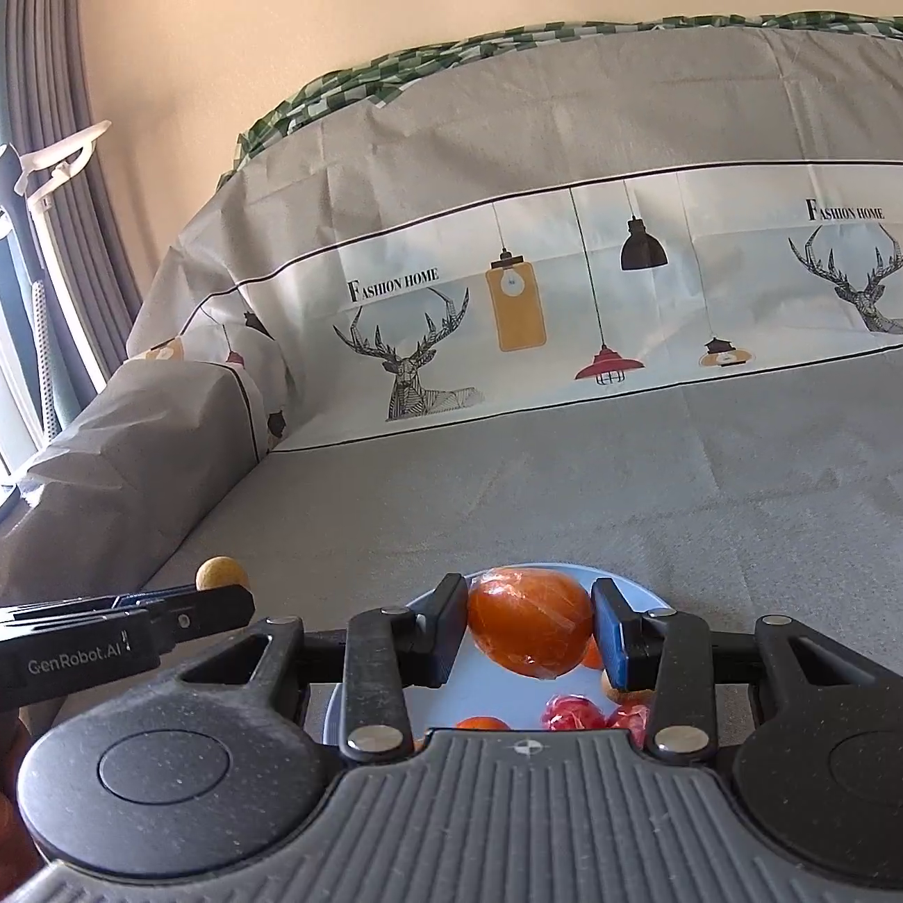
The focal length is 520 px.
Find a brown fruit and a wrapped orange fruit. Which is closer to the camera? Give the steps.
Brown fruit: at (221, 574), depth ≈ 19.4 cm
Wrapped orange fruit: at (530, 631), depth ≈ 12.2 cm
Comparison: 12.2 < 19.4
Answer: wrapped orange fruit
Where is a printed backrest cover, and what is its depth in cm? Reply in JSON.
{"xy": [605, 292], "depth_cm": 60.6}
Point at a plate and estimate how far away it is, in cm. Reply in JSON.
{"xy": [431, 702], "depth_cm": 26.7}
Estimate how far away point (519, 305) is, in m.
0.627
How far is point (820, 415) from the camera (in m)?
0.423
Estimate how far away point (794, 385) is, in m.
0.475
